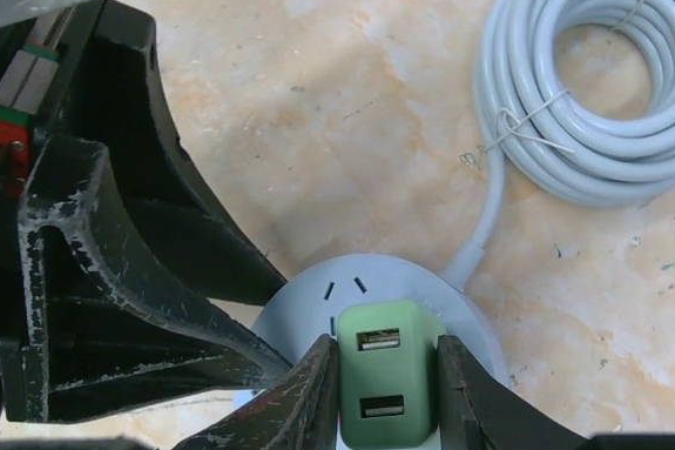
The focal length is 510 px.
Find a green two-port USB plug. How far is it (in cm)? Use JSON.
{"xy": [384, 381], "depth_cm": 13.3}
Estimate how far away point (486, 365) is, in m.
0.181
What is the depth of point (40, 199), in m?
0.091
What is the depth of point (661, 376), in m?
0.227
